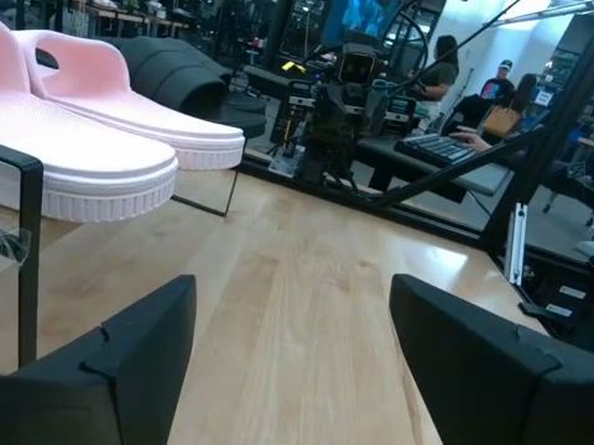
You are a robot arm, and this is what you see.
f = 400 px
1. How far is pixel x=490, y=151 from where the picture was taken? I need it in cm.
75.5
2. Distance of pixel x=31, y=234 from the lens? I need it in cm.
15.7
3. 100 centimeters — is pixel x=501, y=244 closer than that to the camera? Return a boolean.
True
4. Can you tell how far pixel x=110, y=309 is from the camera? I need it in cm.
33.9
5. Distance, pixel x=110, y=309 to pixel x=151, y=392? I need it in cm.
30.6
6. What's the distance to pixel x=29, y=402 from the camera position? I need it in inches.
1.5
